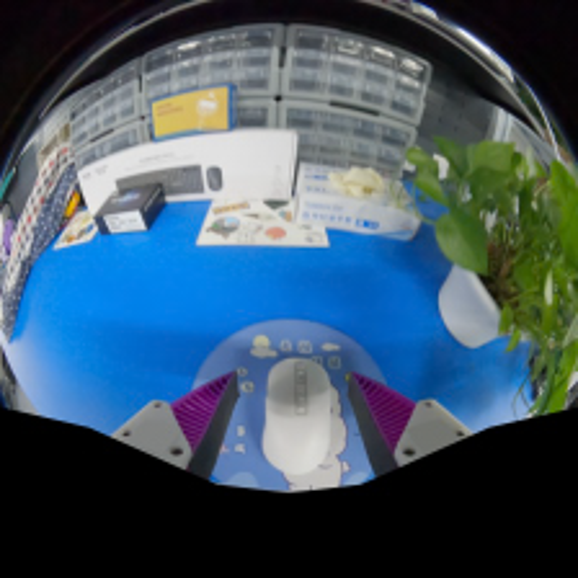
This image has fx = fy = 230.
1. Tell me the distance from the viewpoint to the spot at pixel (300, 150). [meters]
~0.390 m.
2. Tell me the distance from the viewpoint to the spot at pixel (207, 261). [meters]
~0.312 m.
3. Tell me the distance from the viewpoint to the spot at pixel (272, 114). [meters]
~0.320 m.
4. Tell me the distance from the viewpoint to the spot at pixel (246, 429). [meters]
~0.186 m.
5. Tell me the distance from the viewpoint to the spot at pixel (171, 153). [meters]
~0.312 m.
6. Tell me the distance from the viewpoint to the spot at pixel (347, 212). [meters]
~0.341 m.
